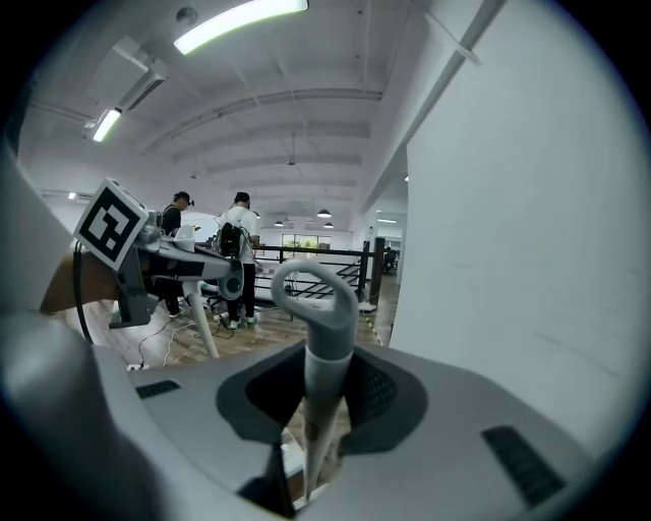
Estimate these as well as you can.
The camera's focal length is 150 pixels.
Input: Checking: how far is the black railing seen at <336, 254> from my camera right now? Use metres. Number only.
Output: 2.5
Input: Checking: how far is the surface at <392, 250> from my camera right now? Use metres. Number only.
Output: 4.8
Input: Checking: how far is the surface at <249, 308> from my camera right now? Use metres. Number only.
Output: 1.8
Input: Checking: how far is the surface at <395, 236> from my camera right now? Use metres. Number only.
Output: 4.7
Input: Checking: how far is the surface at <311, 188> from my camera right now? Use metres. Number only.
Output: 4.7
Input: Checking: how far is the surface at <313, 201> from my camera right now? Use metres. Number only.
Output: 4.9
